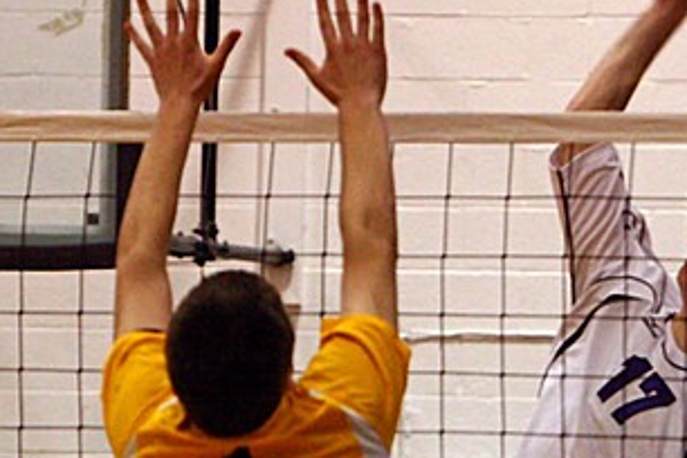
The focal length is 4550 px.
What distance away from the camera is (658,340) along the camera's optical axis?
9258mm

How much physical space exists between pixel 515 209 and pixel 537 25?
67 cm

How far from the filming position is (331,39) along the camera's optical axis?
7.75 metres

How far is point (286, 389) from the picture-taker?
703 centimetres

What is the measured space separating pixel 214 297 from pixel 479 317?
965cm

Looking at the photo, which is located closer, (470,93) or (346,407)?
(346,407)

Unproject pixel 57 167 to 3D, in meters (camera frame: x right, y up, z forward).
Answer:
(-0.91, 0.20, 14.57)

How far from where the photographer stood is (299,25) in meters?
16.5

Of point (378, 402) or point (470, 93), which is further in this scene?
point (470, 93)

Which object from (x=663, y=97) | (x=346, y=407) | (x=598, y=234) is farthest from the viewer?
(x=663, y=97)

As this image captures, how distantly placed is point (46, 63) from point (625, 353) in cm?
563

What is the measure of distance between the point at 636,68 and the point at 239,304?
8.14 ft

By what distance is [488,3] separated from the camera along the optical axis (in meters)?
16.5

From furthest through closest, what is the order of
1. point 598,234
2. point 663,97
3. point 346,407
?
point 663,97 > point 598,234 > point 346,407

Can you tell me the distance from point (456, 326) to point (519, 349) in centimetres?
25

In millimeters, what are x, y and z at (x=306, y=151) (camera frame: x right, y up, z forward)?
(-133, 278, 16340)

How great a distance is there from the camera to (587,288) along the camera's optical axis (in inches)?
368

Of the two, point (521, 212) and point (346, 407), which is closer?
point (346, 407)

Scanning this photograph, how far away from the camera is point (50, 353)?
16.7 meters

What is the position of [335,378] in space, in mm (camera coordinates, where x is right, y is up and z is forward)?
(-13, -237, 7235)

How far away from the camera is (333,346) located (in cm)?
732

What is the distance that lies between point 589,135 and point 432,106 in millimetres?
7477

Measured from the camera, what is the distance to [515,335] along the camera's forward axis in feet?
53.6
